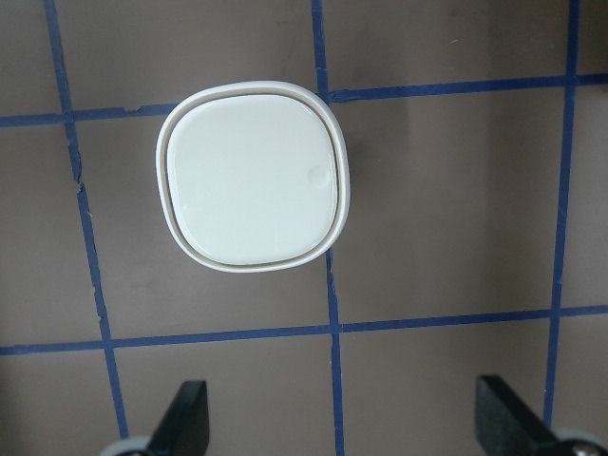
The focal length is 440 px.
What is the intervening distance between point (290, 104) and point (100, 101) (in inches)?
8.96

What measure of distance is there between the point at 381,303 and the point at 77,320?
323 mm

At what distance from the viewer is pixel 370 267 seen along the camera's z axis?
1.502 feet

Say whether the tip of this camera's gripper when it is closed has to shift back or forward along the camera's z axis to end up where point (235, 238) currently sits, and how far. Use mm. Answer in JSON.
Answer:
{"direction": "forward", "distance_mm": 148}

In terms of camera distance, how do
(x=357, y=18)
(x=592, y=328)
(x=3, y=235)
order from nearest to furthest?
(x=357, y=18) → (x=3, y=235) → (x=592, y=328)

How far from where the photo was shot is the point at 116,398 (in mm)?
488

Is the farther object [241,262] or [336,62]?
[336,62]

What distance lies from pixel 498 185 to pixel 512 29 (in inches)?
5.75

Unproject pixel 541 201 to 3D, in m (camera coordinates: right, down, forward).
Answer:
(0.235, -0.023, 0.445)

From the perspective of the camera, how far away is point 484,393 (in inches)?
5.44

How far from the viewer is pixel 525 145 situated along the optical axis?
431 millimetres

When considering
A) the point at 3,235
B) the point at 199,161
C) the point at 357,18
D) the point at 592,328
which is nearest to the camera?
the point at 199,161

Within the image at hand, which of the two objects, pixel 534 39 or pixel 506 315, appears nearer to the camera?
pixel 534 39

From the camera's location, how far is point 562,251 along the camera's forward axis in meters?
0.457

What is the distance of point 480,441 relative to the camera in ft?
0.469

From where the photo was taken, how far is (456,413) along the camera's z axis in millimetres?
500

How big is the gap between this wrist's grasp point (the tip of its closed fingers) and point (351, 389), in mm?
354

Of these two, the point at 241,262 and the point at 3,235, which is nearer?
the point at 241,262

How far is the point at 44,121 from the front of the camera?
0.415 metres

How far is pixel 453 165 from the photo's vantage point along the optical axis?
1.426 feet

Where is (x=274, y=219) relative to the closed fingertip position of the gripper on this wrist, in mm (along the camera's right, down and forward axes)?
(-36, -64, 146)

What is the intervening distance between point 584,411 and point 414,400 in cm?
20.0

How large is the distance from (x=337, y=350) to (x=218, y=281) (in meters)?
0.149

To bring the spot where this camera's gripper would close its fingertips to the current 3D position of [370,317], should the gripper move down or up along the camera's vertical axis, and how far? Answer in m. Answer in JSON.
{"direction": "down", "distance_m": 0.039}

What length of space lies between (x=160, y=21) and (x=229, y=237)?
231mm

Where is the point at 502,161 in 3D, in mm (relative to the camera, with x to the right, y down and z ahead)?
(191, -62, 435)

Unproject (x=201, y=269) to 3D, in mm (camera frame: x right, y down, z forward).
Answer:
(-112, 46, 455)
